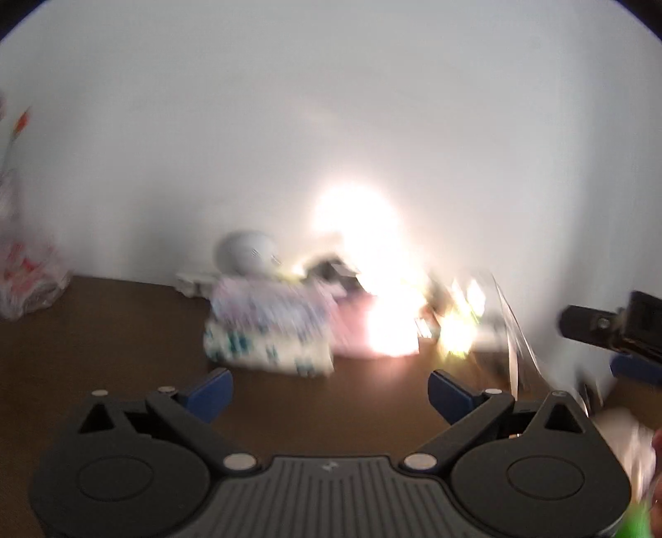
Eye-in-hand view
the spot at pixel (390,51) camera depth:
42.0 cm.
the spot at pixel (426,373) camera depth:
44.3 cm.
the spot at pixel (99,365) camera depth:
30.3 cm.
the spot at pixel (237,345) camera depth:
36.2 cm.
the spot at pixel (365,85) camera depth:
45.0 cm.
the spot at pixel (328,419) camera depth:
32.7 cm.
